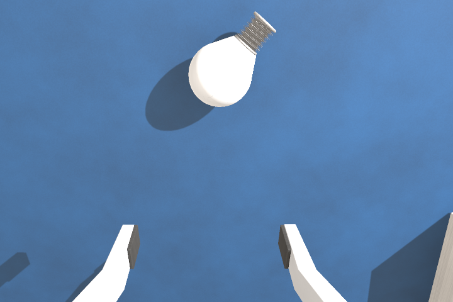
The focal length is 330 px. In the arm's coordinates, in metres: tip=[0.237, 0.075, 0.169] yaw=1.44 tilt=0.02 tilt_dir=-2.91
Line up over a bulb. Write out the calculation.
Bulb: at (228, 65)
Going straight down, the gripper lands at: (209, 147)
Offset right in the image ~ 0.010 m
Offset up in the image ~ 0.066 m
Image right, in the arm's axes = (cos(yaw), sin(yaw)) = (cos(1.44), sin(1.44)) = (0.130, 0.991)
Image up, in the arm's axes = (-sin(yaw), cos(yaw)) = (-0.991, 0.130)
Move = offset right * image right + offset up * image up = 0.010 * (0.130, 0.991) + 0.066 * (-0.991, 0.130) = (-0.064, 0.018) m
Goal = tip + move = (0.237, 0.075) + (-0.064, 0.018) = (0.173, 0.093) m
Length of the move = sqrt((-0.064)**2 + 0.018**2) = 0.066 m
Already lined up (within 0.02 m)? 0.066 >= 0.02, so no
